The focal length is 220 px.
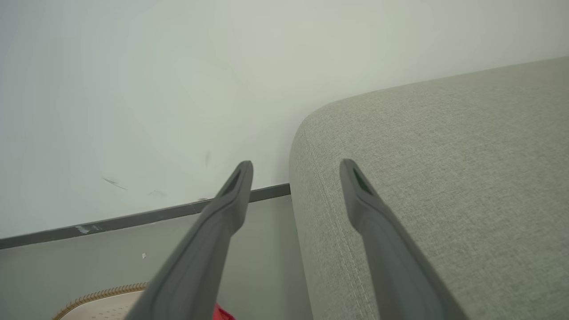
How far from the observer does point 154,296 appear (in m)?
0.05

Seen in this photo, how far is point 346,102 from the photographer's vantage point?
342 millimetres

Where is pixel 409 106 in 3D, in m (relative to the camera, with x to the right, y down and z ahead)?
(0.154, -0.065, 0.272)

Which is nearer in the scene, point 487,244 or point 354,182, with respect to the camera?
point 354,182

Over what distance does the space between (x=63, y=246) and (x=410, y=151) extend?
0.93m

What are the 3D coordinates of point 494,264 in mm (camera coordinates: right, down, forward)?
(127, 64, 128)

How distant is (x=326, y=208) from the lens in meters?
0.22

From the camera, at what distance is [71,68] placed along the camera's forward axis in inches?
14.73

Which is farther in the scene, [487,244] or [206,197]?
[206,197]

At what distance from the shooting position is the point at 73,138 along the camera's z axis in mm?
460

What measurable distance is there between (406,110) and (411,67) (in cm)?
24.9

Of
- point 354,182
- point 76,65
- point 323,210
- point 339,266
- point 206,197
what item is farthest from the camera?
point 206,197

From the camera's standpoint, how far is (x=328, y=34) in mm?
392

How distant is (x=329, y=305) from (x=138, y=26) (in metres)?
0.47

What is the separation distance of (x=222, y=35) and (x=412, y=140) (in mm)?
342

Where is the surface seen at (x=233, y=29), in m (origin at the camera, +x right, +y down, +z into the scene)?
(-0.088, -0.220, 0.370)

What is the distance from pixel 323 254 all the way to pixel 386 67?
402mm

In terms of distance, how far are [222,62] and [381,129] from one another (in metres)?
0.31

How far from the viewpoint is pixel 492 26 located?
1.330 feet

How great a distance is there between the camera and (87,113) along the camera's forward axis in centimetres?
42.9

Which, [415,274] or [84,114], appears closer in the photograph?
[415,274]

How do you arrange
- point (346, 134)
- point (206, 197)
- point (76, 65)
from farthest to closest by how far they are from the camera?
point (206, 197), point (76, 65), point (346, 134)

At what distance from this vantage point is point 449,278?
0.13 metres
